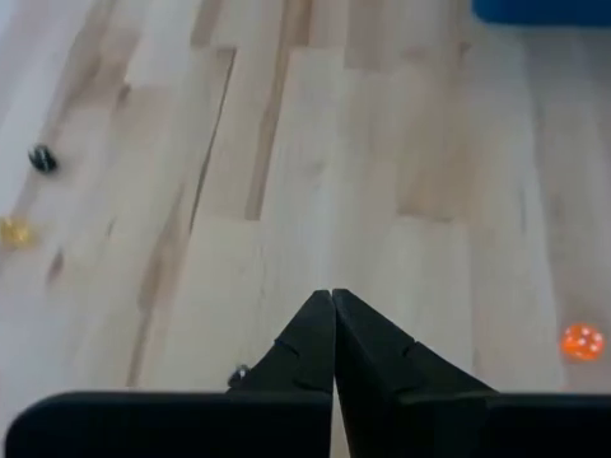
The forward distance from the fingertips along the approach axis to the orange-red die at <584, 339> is 9 centimeters.
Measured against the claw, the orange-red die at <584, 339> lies right.
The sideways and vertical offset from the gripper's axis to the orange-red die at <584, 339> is 15 centimeters to the right and 8 centimeters down.
